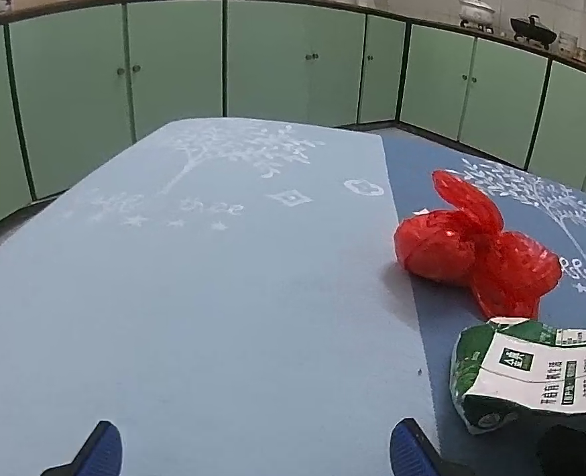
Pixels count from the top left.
- Estimate the real-world distance between the surface at (430, 472) and the surface at (176, 79). (in cm) Just the number.
= 167.7
- What distance separates the surface at (430, 472) from the camera (cm)? Just the number.
= 8.2
- Could you estimate how far the surface at (176, 79) is from the camera (cm)? Just the number.
= 152.5
- Report the depth value at the surface at (15, 53). (in cm) Just the number.
= 104.9
